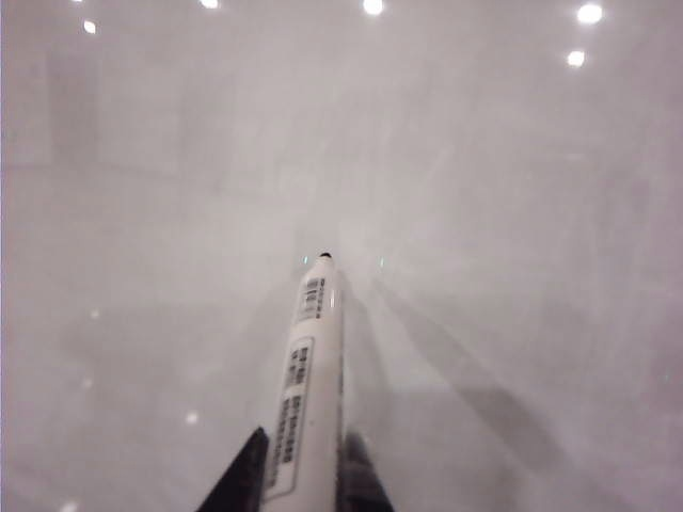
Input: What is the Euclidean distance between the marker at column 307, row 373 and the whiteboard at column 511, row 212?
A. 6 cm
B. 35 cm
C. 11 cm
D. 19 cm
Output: C
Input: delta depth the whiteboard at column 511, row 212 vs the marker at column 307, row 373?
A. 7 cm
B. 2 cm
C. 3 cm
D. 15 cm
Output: A
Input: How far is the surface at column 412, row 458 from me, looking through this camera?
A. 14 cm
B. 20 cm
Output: B
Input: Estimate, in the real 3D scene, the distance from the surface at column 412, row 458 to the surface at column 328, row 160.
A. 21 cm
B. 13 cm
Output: B
